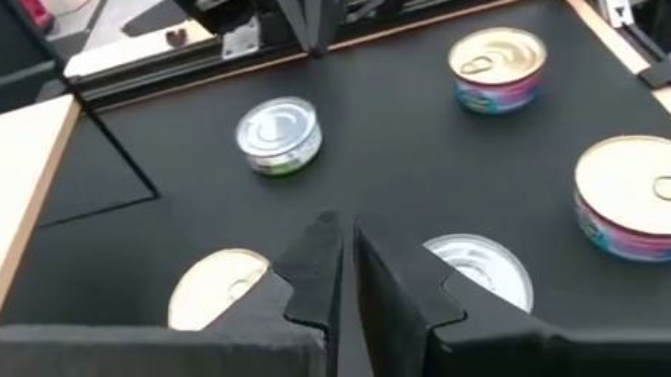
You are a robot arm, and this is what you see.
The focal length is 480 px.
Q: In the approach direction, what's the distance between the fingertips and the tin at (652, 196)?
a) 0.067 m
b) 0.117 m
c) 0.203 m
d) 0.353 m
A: c)
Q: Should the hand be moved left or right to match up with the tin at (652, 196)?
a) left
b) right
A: b)
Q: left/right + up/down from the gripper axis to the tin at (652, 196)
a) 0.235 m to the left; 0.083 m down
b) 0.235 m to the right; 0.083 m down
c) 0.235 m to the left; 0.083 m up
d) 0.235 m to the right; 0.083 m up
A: b)
